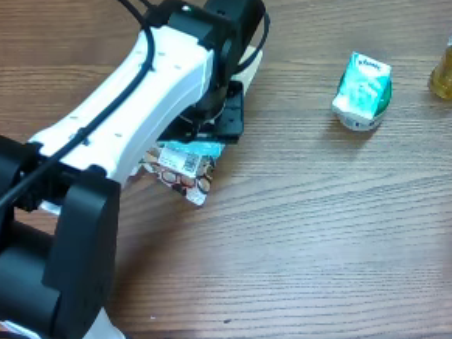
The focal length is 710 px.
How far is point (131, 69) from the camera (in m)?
0.55
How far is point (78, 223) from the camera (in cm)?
43.8
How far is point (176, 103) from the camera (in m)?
0.57
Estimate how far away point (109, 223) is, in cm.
45.5
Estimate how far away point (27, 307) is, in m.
0.45
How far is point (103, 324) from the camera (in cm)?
61.5
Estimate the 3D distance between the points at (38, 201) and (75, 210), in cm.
6.7
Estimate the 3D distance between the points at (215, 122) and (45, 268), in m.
0.34
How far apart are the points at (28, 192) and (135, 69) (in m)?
0.12
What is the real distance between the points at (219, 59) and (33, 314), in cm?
26.3
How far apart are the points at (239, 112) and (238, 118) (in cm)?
0.8
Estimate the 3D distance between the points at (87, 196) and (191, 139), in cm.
34.2
